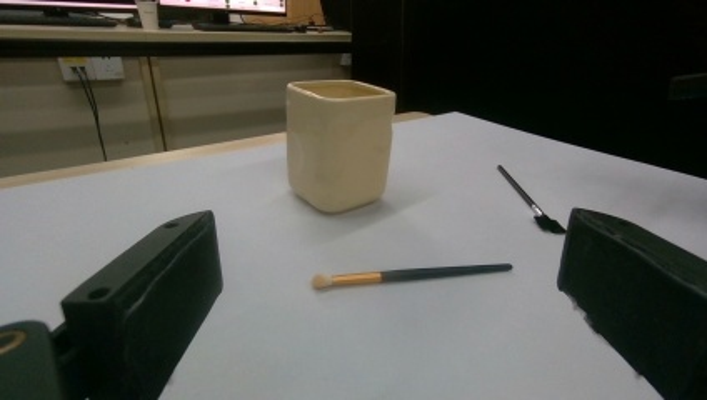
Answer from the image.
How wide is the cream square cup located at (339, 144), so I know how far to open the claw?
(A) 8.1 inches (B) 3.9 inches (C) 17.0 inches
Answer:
(B) 3.9 inches
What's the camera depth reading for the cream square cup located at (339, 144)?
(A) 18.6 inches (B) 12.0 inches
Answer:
(B) 12.0 inches
